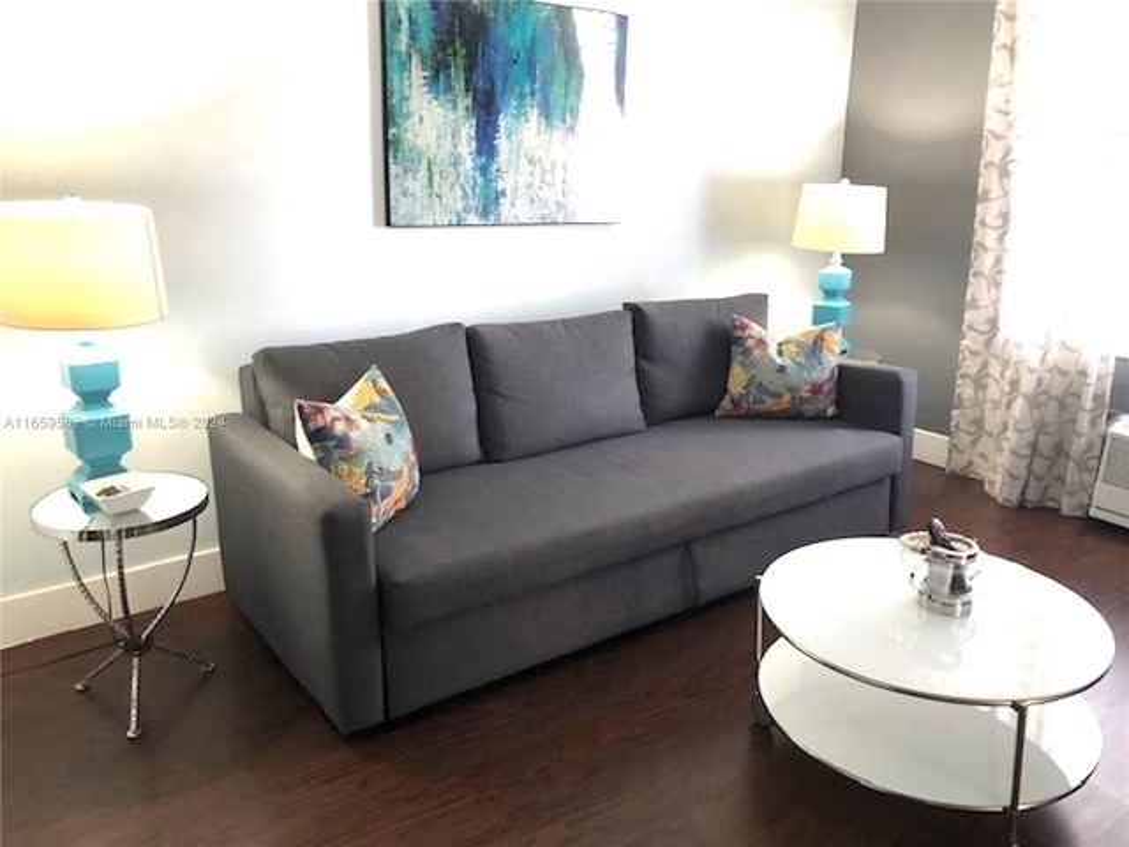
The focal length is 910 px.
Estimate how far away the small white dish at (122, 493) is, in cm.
222.7
